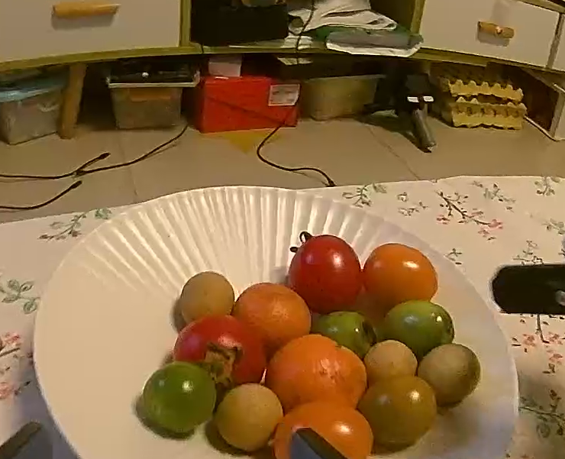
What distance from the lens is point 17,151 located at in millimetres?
1065

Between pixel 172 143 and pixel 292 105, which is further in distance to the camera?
pixel 292 105

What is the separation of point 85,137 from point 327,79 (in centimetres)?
55.1

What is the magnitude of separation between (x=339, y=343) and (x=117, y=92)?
999mm

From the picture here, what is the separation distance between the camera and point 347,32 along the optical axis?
45.38 inches

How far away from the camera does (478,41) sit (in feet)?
4.33

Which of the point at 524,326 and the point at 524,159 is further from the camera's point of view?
the point at 524,159

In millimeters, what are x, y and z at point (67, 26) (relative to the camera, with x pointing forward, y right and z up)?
(975, -385, 396)

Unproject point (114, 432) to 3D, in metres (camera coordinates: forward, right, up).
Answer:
(0.188, -0.059, -0.073)

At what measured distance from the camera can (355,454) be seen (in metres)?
0.19

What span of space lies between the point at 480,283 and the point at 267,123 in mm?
954

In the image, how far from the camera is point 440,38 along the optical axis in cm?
128.1

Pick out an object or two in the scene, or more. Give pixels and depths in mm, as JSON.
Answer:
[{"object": "green fruit", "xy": [178, 397], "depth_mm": 199}, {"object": "white plate", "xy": [111, 319], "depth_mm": 241}]

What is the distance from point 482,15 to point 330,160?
56.9 centimetres

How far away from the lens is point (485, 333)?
25.9cm

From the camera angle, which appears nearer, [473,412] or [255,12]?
[473,412]

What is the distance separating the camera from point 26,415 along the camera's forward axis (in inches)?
8.73

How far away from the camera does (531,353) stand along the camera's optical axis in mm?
306
